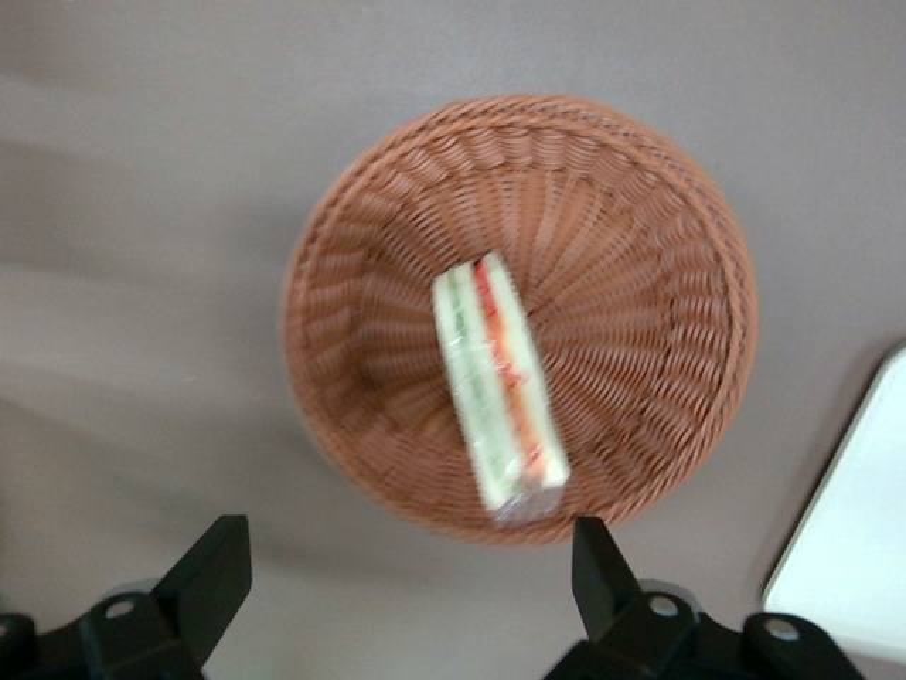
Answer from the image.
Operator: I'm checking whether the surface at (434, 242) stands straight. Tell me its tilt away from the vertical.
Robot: 87°
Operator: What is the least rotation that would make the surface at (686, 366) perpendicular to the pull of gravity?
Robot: 62°
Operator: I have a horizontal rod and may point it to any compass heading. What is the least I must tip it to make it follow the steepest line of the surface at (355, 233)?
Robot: 55°
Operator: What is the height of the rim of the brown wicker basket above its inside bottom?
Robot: 1.8 inches
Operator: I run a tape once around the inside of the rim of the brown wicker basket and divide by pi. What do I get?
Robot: 10.8 inches
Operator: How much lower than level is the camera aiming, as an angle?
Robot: 72°
